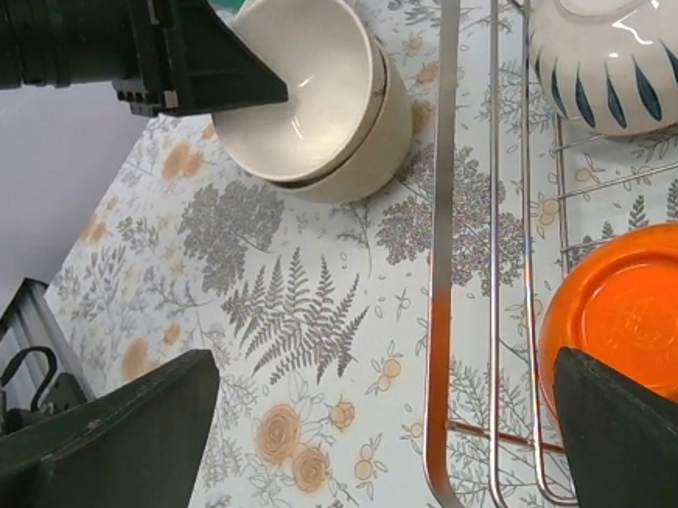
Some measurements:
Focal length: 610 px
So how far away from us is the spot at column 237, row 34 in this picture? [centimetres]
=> 40.2 cm
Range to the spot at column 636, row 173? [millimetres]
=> 307 mm
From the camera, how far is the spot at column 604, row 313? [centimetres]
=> 20.8 cm
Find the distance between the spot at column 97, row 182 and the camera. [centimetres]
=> 79.7 cm
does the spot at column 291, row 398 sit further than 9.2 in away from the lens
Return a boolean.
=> true
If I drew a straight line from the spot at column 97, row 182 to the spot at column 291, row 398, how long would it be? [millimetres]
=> 508 mm
